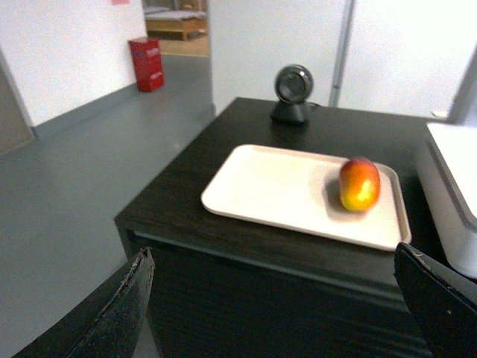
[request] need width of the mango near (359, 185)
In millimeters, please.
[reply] 59 mm wide.
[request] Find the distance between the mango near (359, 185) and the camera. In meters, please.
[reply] Around 0.434 m.
